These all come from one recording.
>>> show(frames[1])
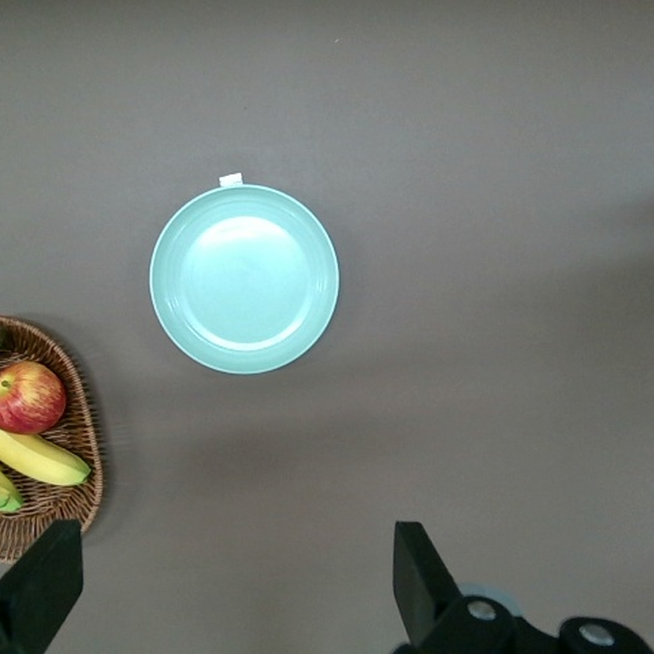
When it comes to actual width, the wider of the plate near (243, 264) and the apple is the plate.
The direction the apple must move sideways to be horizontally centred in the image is right.
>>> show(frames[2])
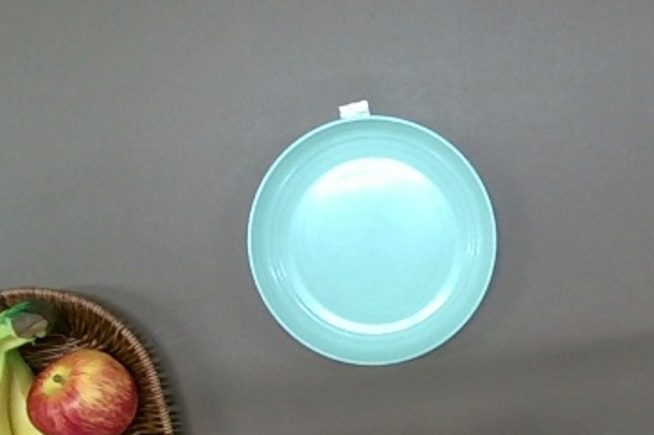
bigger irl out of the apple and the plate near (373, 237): the plate
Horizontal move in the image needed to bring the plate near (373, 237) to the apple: left.
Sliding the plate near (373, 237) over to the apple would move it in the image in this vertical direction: down.
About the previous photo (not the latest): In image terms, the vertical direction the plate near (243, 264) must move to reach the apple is down.
